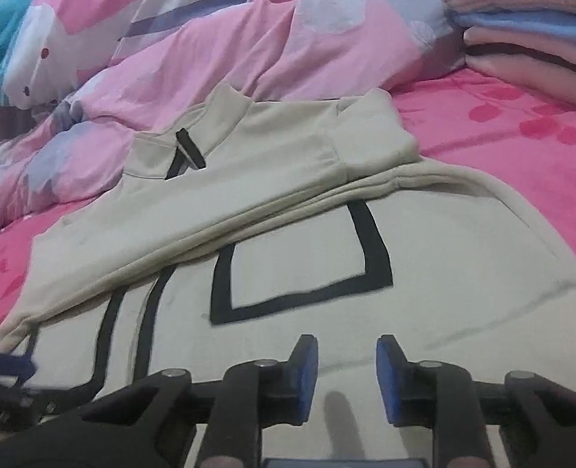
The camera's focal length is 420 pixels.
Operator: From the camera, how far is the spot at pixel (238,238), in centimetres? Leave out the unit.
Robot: 33.9
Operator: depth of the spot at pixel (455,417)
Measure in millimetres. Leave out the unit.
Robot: 68
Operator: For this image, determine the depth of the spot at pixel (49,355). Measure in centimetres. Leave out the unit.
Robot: 30.8
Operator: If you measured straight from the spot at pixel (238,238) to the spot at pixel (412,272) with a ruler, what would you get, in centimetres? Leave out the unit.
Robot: 15.2
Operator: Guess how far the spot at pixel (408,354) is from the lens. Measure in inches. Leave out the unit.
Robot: 7.5
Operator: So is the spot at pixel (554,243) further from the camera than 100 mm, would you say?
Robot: Yep.
